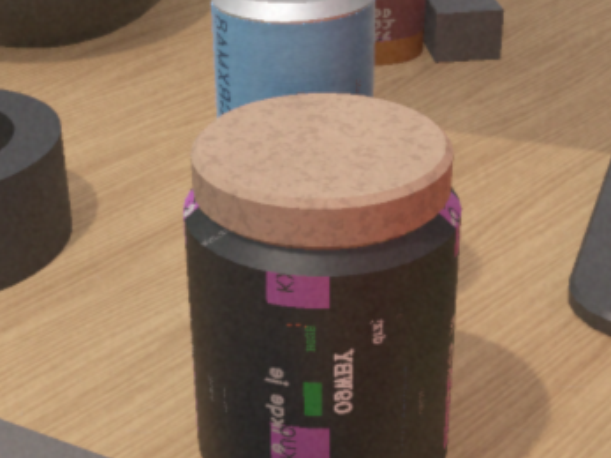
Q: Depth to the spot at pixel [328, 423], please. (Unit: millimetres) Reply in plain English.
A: That's 325mm.
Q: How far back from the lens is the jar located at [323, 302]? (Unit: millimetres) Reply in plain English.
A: Depth: 306mm.
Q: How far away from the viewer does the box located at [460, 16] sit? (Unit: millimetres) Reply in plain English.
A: 663mm, roughly.
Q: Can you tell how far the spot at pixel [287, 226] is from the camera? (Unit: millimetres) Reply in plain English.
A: Depth: 300mm.
